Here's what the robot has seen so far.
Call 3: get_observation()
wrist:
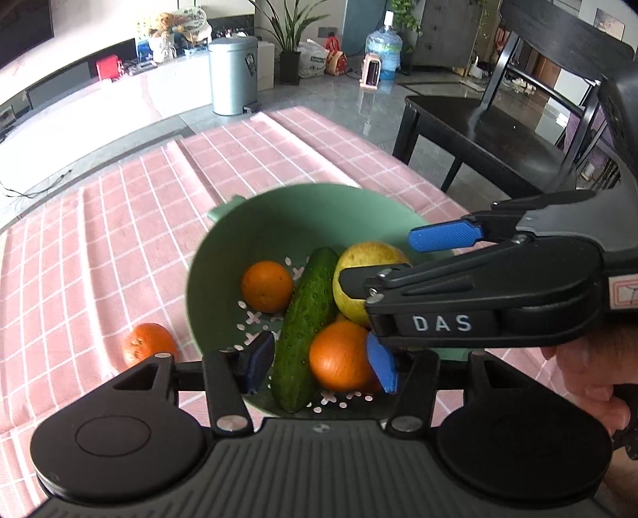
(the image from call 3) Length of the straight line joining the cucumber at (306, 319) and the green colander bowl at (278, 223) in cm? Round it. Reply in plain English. About 9 centimetres apart.
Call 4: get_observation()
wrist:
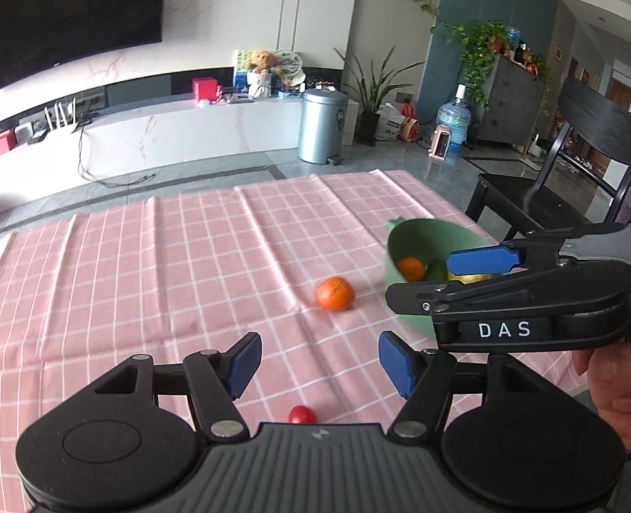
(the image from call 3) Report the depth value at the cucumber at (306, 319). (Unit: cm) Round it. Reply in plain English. That's 22 centimetres.
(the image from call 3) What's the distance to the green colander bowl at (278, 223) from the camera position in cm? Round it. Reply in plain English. It's 26 centimetres away.
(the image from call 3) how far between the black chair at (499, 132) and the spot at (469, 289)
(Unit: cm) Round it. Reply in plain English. Best guess: 67 centimetres.
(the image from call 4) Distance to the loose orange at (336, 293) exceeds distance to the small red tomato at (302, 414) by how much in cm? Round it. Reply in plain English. Just about 11 centimetres.
